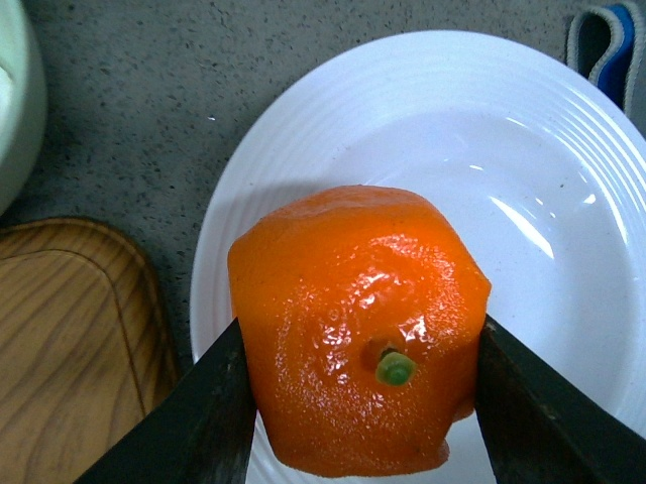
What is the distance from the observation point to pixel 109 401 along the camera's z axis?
146mm

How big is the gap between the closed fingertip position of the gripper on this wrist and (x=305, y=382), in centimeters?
2.6

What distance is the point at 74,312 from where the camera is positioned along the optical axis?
146mm

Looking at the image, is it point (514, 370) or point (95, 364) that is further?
point (95, 364)

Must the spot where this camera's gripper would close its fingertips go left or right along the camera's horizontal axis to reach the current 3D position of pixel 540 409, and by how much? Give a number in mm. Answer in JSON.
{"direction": "right", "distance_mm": 27}

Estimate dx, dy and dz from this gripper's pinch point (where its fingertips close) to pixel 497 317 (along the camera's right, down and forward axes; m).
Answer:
(0.073, 0.014, 0.089)

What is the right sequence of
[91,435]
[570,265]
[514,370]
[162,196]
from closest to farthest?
[514,370]
[91,435]
[162,196]
[570,265]

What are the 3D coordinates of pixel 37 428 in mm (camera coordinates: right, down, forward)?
(-100, 63, 140)

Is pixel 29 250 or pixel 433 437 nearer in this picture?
pixel 433 437

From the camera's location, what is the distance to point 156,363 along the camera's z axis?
0.154 meters

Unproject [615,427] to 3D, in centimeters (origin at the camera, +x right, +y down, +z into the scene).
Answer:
(4.7, 2.9, 6.4)

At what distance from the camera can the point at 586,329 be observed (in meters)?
0.193

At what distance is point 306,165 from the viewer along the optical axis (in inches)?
6.07

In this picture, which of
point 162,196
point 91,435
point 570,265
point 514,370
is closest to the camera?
point 514,370

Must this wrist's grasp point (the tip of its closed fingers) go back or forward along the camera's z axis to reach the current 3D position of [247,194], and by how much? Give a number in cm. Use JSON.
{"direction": "forward", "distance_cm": 4.3}

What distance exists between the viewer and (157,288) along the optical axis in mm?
163

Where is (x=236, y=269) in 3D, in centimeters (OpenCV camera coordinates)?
(-1.9, 0.5, 8.9)

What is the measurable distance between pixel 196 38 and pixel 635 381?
0.848 ft

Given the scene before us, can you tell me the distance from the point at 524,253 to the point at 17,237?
0.705 ft

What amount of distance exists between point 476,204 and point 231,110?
0.401 feet

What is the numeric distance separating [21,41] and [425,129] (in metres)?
0.143

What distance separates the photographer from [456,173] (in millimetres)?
186

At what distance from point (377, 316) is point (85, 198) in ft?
0.458

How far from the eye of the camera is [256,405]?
8.7 cm

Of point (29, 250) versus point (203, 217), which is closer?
point (29, 250)

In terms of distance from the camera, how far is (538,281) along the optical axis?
19.5cm

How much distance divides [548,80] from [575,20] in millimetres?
91
